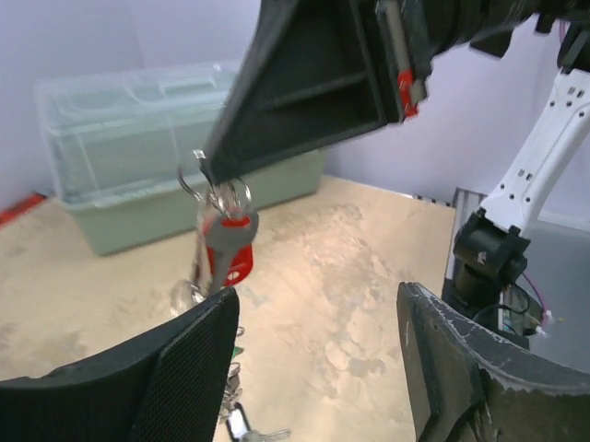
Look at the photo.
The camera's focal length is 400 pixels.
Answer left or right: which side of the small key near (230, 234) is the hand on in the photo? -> Right
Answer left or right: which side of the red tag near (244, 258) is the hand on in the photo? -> Right
